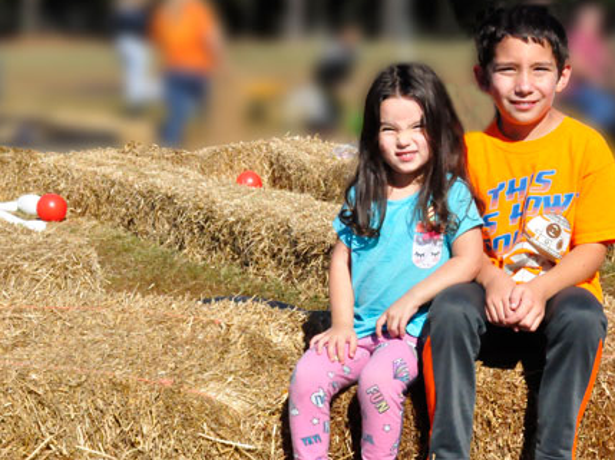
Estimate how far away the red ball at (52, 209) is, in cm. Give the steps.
Opposite edges: (36, 207), (67, 207)
Actual size ≈ 26.9 cm
Size in pixels = 67 - 36 = 31 px
Focal length ≈ 960 px
Distance = focal length × actual size / size in pixels = 960 × 26.9 / 31 = 833.0 cm
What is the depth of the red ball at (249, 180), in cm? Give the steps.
Opposite edges: (236, 178), (263, 182)
Actual size ≈ 25.1 cm
Size in pixels = √((263 - 236)² + (182 - 178)²) = 27 px
Distance = focal length × actual size / size in pixels = 960 × 25.1 / 27 = 892.4 cm
